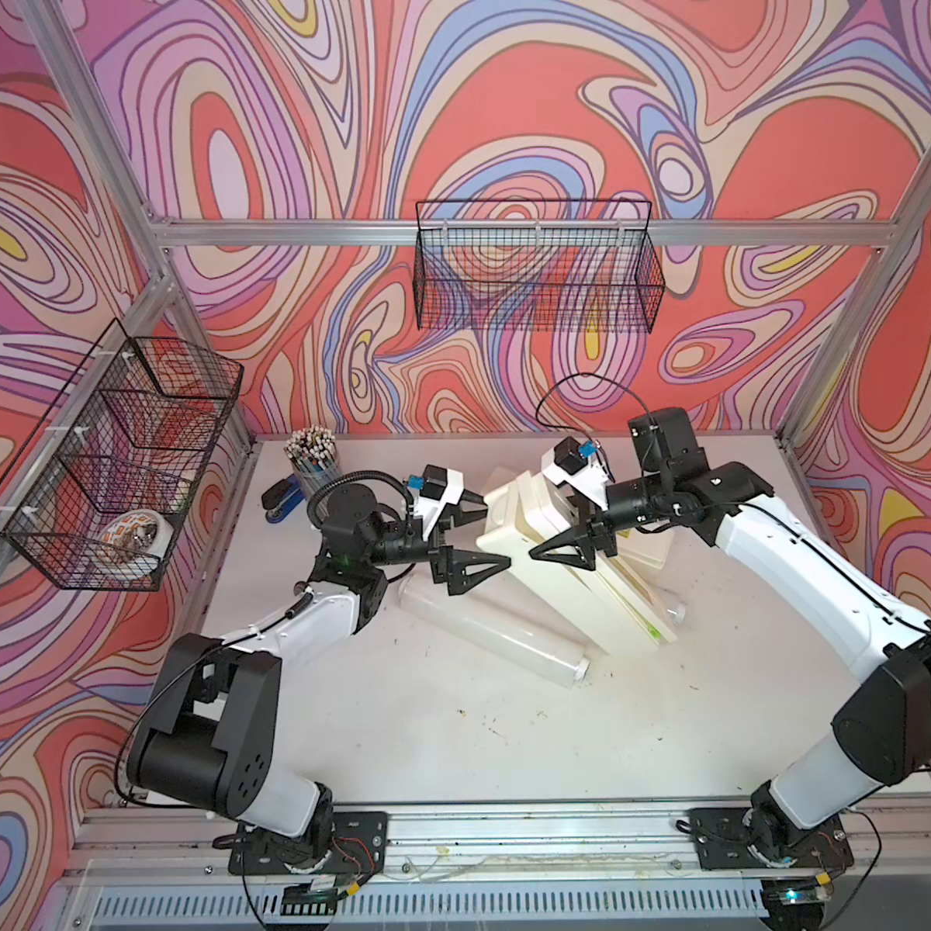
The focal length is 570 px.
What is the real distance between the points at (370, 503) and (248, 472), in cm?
65.0
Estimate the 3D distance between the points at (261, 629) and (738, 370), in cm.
101.7
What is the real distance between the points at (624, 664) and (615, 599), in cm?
21.2
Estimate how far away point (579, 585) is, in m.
0.737
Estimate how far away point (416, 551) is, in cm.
75.9
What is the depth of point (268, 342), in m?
1.088
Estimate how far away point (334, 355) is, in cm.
111.7
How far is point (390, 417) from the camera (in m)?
1.232
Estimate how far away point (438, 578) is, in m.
0.710
